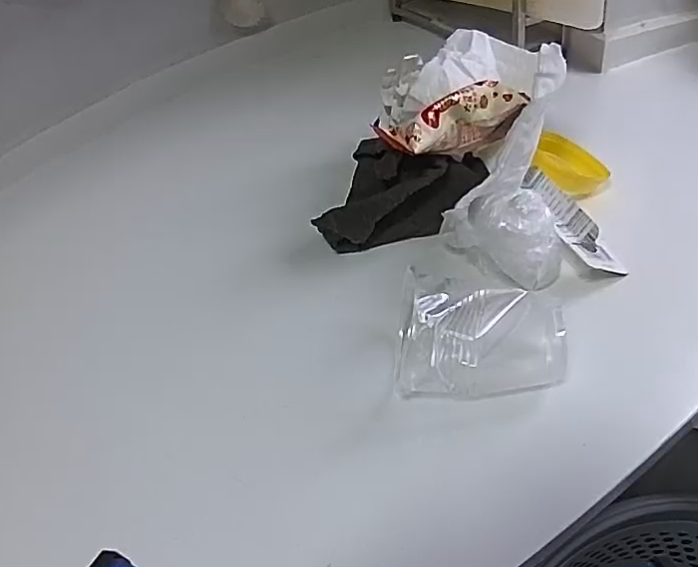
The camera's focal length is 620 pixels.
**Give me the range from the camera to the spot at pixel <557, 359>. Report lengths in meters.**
0.35 m

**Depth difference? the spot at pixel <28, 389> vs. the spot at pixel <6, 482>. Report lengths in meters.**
0.05 m

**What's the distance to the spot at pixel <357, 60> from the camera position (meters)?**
0.66 m

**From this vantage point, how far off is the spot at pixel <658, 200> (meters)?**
0.45 m

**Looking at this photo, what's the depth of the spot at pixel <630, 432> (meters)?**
0.31 m

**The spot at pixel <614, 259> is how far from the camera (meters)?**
0.40 m

